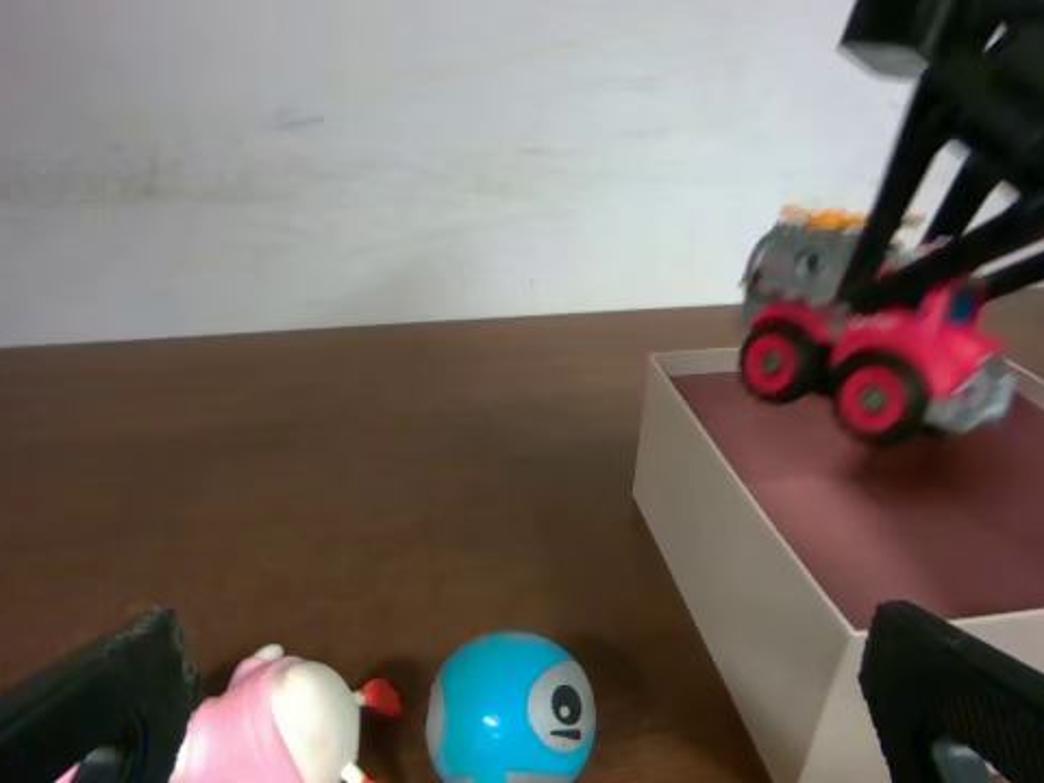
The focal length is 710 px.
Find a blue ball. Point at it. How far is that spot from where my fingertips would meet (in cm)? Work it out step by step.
Where the fingertips would meet: pixel (527, 643), depth ~ 9.5 cm
Blue ball: pixel (512, 714), depth ~ 22.4 cm
Forward = object depth - fingertip depth = 22.4 - 9.5 = 12.9 cm
Right of the fingertips ~ -0.6 cm
Down from the fingertips ~ 6.9 cm
Total distance = sqrt(forward**2 + right**2 + down**2) = sqrt(12.9**2 + (-0.6)**2 + 6.9**2) = 14.6 cm
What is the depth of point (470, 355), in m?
0.57
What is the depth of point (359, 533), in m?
0.38
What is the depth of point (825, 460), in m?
0.43
